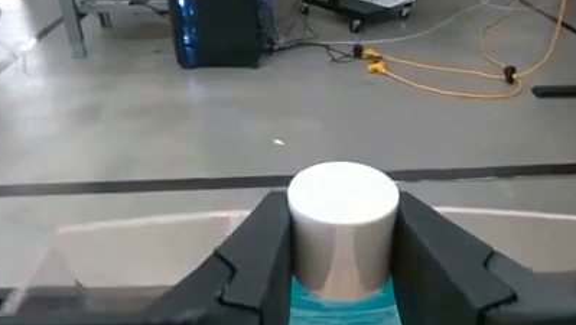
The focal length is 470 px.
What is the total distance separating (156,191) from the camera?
1.697 m

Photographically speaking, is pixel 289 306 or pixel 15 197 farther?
pixel 15 197

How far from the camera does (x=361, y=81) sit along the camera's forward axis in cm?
245.5

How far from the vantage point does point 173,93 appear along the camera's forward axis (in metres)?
2.360

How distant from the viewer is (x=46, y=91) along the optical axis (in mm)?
2375

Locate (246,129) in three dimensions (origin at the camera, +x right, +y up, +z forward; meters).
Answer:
(-0.184, 0.149, 2.068)

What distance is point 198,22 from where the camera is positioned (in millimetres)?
2498

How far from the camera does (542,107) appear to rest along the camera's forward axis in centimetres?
219.9

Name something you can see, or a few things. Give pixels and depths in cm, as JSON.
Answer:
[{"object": "white-capped blue bottle", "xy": [342, 256], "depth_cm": 9.1}]

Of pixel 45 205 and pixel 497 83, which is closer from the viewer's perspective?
pixel 45 205

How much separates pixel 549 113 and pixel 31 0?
3.845m

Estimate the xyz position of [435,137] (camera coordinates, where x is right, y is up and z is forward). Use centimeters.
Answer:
(62.8, 10.6, 197.8)

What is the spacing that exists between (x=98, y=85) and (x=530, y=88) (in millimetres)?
2243

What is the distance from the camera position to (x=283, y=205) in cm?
9.6

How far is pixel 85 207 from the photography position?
1.629 m

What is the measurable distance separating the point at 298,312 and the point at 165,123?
209.3 centimetres

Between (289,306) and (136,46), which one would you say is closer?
(289,306)
